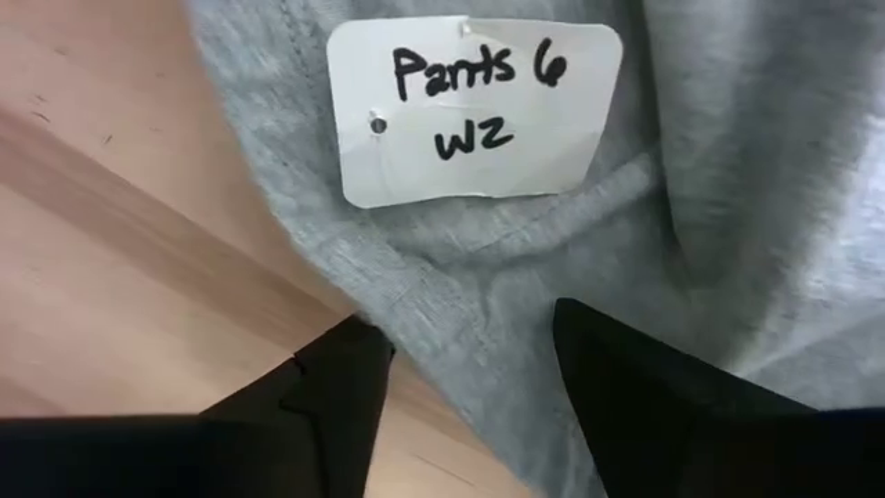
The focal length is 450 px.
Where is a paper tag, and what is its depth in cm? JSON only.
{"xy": [472, 103], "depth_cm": 9.1}
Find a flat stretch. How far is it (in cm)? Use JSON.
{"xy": [476, 289], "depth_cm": 11.1}
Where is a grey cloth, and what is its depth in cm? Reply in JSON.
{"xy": [555, 249], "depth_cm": 10.9}
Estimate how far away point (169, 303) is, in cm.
11.4
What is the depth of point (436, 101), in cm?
9.1
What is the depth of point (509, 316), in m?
0.11
